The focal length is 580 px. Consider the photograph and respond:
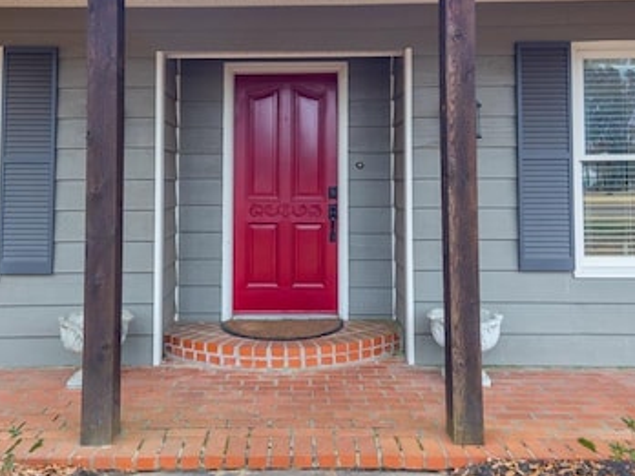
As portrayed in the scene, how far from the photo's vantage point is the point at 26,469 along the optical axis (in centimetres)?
221

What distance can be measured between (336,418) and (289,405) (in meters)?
0.28

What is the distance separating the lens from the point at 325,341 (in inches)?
142

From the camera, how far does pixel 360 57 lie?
4.10 m

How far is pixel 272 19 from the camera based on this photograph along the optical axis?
3661 mm

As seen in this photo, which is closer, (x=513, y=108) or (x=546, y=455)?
(x=546, y=455)

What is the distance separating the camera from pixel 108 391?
2.41 m

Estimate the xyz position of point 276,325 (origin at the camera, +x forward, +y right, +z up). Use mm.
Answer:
(4001, -293, -609)

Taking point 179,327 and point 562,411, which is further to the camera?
point 179,327

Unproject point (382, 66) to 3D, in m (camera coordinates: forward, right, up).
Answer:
(4.17, 0.44, 1.20)

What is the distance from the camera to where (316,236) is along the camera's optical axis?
4234 millimetres

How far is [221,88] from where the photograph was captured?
13.5 ft

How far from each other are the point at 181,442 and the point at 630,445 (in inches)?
74.3

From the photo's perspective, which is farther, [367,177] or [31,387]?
[367,177]

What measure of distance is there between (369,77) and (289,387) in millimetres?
2254

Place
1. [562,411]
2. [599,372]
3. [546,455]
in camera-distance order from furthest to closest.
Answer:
1. [599,372]
2. [562,411]
3. [546,455]

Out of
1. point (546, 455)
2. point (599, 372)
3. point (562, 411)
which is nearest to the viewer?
point (546, 455)

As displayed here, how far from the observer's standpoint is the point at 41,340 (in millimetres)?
3483

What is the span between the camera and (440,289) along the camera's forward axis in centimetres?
364

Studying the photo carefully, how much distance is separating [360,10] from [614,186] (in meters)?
1.92

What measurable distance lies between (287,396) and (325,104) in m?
2.18

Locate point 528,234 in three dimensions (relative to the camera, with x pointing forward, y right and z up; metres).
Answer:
(3.67, 1.28, 0.02)

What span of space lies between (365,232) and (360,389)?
4.29 feet
